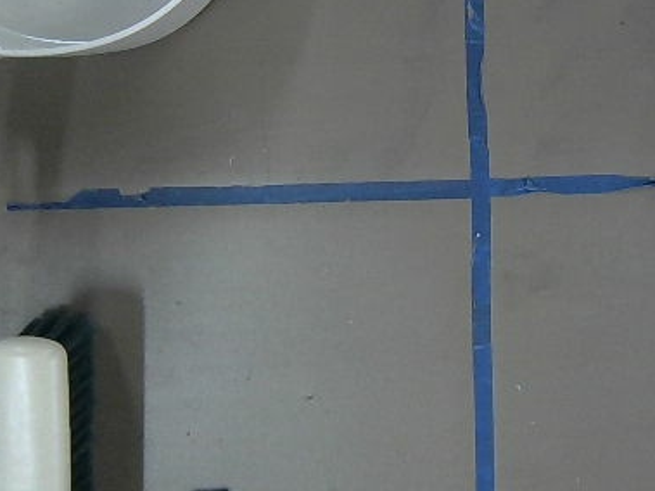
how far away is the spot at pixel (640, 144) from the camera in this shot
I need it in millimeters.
Approx. 409 millimeters.
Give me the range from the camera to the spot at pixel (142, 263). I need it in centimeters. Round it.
Approx. 44 centimeters.
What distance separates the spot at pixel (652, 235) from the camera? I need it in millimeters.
Approx. 413 millimeters.
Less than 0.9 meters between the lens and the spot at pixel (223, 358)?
Yes.
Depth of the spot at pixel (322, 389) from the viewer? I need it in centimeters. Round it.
Approx. 44 centimeters.
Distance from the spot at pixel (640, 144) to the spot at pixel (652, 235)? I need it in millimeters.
Approx. 49 millimeters.
